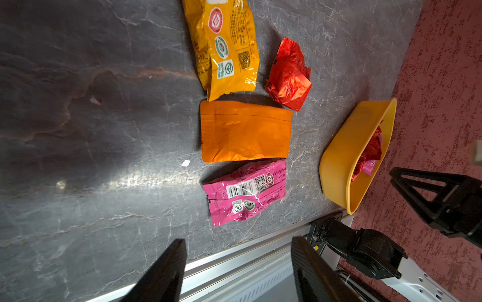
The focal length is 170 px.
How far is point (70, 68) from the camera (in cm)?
10.1
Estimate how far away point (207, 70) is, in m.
0.14
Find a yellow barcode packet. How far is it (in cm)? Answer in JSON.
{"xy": [220, 20], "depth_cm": 12.5}
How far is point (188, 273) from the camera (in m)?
0.20
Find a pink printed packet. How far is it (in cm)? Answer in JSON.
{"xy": [241, 193], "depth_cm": 18.8}
